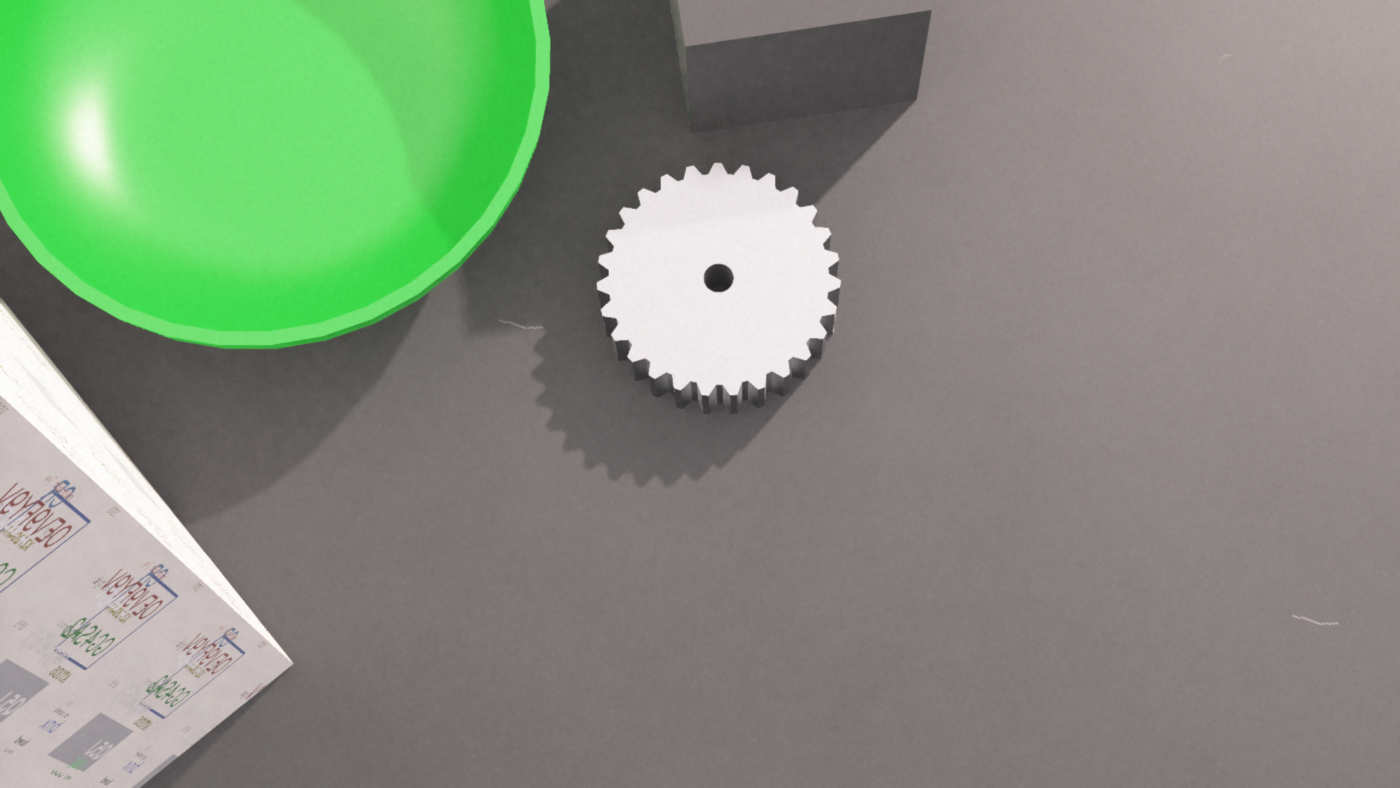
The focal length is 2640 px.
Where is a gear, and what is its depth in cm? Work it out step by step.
Pixel: (703, 255)
Opposite edges: (597, 288), (839, 288)
Size in pixels = 839 − 597 = 242 px
Actual size ≈ 5.3 cm
Depth = focal length × actual size ÷ size in pixels = 2640 × 5.3 ÷ 242 = 57.8 cm
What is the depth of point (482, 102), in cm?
59.8
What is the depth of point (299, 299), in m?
0.587
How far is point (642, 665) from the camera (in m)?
0.576
